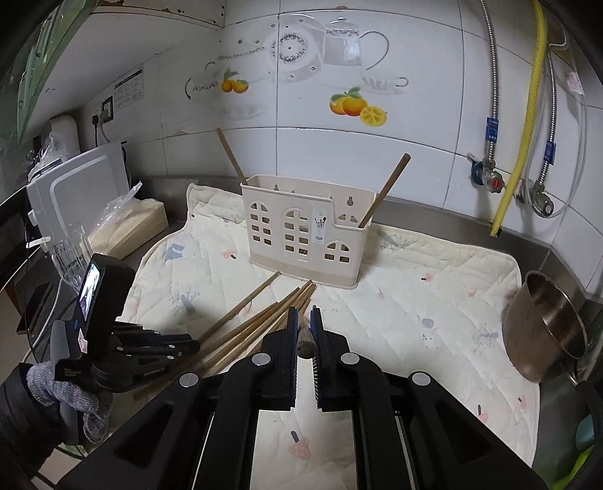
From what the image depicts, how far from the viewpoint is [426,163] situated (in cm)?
34.0

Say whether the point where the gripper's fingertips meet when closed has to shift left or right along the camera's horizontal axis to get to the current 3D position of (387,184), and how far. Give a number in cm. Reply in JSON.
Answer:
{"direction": "right", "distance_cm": 9.0}

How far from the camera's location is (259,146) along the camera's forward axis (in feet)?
1.385

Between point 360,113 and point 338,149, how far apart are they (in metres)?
0.078

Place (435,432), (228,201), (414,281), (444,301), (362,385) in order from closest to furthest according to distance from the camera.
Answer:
(435,432) → (362,385) → (444,301) → (414,281) → (228,201)

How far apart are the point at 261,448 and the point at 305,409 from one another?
0.205 ft

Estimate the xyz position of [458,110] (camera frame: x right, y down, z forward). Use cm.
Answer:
(26.6, -24.5, 26.4)

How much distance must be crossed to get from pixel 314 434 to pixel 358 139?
42.7 cm

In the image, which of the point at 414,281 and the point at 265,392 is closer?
the point at 265,392

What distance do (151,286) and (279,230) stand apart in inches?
9.52

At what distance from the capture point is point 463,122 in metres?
0.272

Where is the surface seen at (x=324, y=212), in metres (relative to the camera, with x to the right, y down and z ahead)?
(0.031, -0.057, 0.296)

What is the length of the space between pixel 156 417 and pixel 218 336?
0.822 feet

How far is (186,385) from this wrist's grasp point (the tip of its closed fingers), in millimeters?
81

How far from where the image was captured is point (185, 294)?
1.093 feet

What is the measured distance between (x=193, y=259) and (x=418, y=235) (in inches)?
16.53

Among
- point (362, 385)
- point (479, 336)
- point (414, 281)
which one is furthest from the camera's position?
point (414, 281)

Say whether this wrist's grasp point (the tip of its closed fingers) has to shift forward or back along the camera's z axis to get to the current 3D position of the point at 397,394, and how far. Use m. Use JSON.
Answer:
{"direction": "back", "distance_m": 0.070}

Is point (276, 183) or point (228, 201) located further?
point (228, 201)

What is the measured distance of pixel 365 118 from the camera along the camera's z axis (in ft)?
1.096

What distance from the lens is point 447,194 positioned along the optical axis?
354mm

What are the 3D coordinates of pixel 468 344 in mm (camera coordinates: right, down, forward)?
(243, 128, 254)

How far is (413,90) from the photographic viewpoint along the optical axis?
27.7 centimetres

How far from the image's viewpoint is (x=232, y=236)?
0.465m

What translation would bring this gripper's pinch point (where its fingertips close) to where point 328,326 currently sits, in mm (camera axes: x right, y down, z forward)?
(36, 56, 166)

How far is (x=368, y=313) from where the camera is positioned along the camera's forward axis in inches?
12.39

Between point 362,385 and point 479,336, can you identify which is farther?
point 479,336
